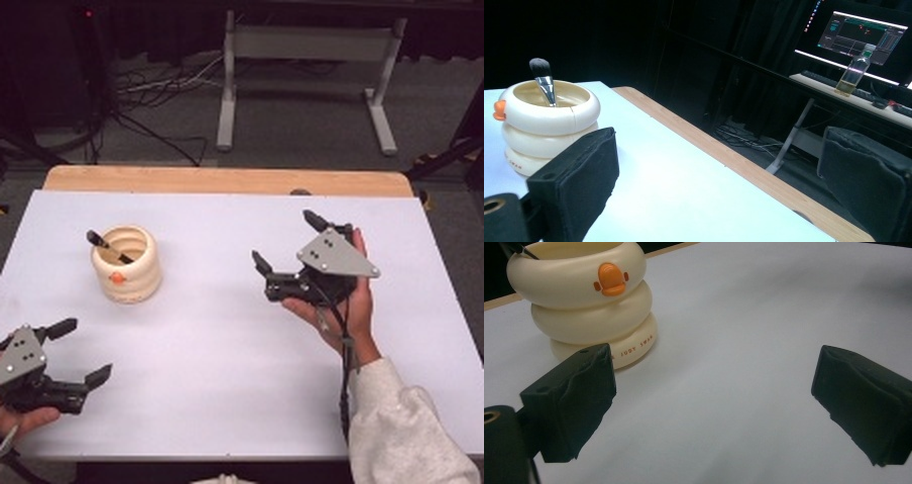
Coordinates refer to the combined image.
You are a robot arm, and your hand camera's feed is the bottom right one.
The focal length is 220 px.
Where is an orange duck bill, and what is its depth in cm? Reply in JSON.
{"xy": [609, 279], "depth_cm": 15.2}
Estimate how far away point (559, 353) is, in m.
0.193
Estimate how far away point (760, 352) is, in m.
0.222
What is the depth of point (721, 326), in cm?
26.1
